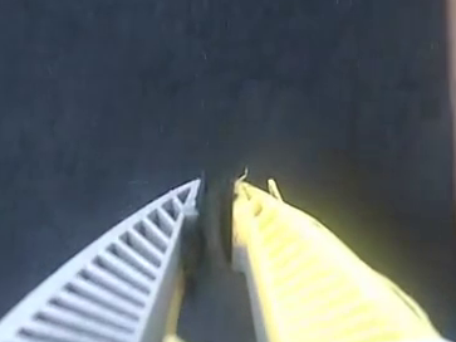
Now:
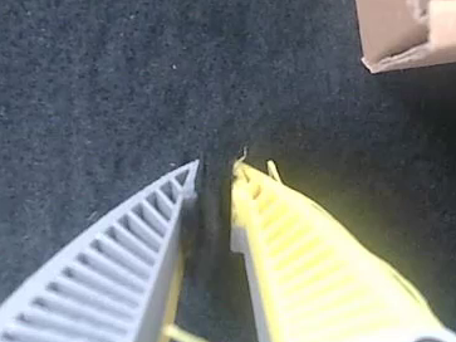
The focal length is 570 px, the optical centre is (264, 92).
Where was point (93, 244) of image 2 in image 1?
on the gripper
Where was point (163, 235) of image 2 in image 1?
on the gripper
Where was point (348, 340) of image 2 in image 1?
on the gripper
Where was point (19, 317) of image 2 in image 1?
on the gripper
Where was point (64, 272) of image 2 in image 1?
on the gripper
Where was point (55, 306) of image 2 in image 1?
on the gripper
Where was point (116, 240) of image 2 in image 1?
on the gripper
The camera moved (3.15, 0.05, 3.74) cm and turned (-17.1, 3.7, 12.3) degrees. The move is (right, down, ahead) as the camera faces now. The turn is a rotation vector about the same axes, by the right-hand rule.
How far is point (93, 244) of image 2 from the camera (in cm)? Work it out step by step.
Same point in image 1: it moves with the camera, so can't triangulate
Estimated depth ≈ 10.1 cm
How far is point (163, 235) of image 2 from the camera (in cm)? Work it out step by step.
Same point in image 1: it moves with the camera, so can't triangulate
Estimated depth ≈ 10.6 cm
